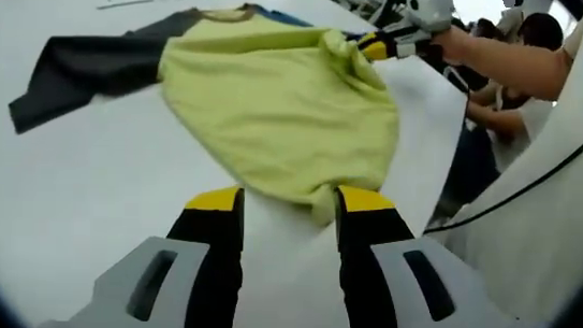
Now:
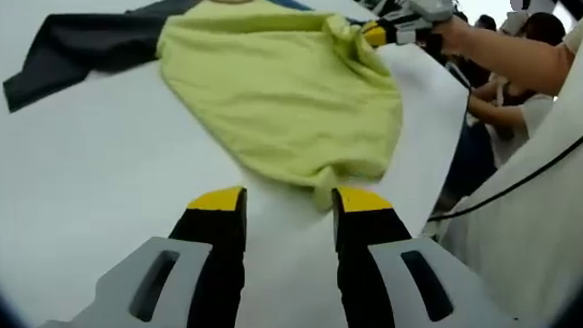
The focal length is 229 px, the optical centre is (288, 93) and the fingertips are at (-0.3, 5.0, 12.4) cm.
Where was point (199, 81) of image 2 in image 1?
[200, 103]
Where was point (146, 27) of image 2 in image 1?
[147, 50]
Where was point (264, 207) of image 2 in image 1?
[265, 224]
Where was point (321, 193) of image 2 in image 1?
[319, 210]
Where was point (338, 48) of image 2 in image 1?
[335, 64]
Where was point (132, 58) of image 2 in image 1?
[134, 81]
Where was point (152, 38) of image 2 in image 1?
[154, 60]
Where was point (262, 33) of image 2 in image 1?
[260, 52]
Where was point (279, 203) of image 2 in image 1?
[279, 221]
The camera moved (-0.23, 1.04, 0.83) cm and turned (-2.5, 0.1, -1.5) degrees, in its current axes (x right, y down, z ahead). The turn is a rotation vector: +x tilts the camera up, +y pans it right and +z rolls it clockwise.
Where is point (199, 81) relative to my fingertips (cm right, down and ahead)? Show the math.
Match in image 1: (200, 103)
Lens distortion: too large to triangulate
Depth by eye ≈ 20.6 cm
Right of the camera ≈ -8.5 cm
Down from the camera ≈ -1.2 cm
From the fingertips = (right, down, depth) - fingertips = (-8.5, -1.2, 20.6) - (-0.3, 5.0, 12.4) = (-8.2, -6.2, 8.2) cm
If I closed now, would that point be between the fingertips? no
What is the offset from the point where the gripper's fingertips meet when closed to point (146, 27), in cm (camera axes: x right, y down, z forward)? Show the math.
Match in image 1: (147, 50)
Lens distortion: too large to triangulate
Depth by eye ≈ 22.0 cm
Right of the camera ≈ -16.5 cm
Down from the camera ≈ -7.7 cm
From the fingertips = (right, down, depth) - fingertips = (-16.5, -7.7, 22.0) - (-0.3, 5.0, 12.4) = (-16.2, -12.7, 9.6) cm
If I closed now, would that point be between the fingertips? no
